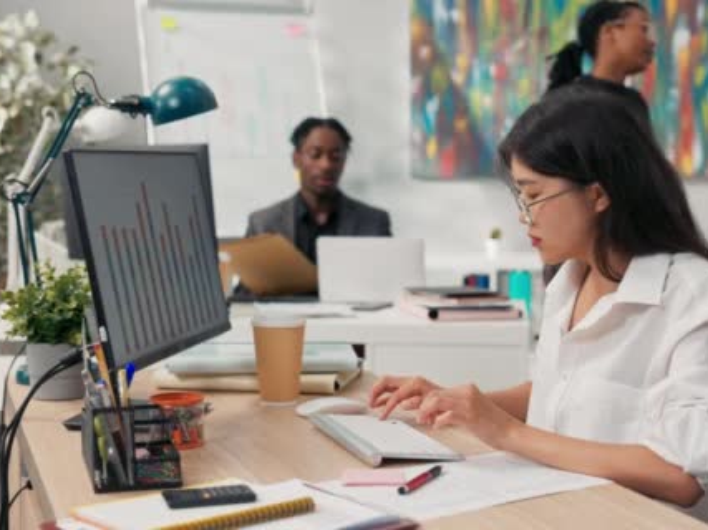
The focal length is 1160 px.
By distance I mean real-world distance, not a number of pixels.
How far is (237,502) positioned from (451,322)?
5.30 feet

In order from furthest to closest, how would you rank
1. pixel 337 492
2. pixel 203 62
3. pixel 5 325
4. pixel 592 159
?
pixel 203 62 > pixel 5 325 > pixel 592 159 > pixel 337 492

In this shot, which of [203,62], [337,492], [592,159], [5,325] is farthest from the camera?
[203,62]

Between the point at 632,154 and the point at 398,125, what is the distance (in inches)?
127

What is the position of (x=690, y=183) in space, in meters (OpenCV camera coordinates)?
(1.36, -0.33, 4.63)

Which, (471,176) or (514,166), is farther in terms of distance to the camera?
(471,176)

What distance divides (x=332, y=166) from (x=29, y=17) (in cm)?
119

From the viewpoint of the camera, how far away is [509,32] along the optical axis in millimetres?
4542

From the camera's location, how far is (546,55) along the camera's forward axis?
4532 mm

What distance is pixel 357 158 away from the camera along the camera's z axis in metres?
4.66

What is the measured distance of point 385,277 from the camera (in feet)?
9.90

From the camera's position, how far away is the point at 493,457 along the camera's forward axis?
1379mm

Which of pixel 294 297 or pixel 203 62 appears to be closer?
pixel 294 297

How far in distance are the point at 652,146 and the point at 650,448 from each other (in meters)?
0.41

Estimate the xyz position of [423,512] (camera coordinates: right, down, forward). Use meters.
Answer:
(0.07, 0.25, 1.15)

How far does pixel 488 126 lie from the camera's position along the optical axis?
459cm

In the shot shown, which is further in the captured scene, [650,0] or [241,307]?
[650,0]

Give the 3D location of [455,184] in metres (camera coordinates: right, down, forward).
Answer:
(0.41, -0.33, 4.68)

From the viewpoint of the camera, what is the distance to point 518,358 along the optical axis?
2684mm

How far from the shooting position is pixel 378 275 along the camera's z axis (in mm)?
3017

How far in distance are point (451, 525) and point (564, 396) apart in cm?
48

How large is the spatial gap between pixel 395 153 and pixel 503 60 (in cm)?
56

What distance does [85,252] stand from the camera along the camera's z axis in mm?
1398
